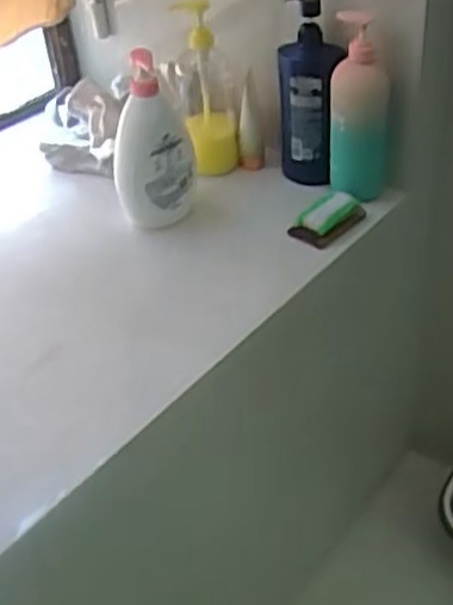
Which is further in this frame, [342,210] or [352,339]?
[352,339]

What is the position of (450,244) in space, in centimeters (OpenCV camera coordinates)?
(35.0, -9.2, 121.7)

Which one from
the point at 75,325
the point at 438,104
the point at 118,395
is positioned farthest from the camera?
the point at 438,104

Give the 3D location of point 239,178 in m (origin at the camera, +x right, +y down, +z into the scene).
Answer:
(0.022, -0.200, 1.288)

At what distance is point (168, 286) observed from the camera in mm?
1033

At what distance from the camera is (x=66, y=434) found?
86.9 cm

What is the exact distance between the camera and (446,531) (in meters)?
1.41

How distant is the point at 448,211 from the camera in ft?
3.94

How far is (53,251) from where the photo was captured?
44.15 inches

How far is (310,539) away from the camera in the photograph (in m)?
1.50

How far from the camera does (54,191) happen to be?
4.305ft

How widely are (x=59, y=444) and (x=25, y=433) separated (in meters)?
0.05

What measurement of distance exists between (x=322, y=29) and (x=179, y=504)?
2.264 feet

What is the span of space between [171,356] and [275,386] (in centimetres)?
33.3

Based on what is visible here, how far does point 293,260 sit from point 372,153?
0.24 meters

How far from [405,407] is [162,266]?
0.64m

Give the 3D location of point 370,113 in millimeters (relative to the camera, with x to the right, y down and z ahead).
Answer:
(212, -277, 1155)

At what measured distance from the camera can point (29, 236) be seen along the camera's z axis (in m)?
1.17

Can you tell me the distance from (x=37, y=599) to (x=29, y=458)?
172mm

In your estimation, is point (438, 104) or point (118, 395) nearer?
point (118, 395)

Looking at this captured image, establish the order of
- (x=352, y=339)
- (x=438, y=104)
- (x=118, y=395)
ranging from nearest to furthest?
(x=118, y=395), (x=438, y=104), (x=352, y=339)

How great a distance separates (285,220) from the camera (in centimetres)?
116.8

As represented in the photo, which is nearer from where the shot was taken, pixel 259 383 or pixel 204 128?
pixel 259 383
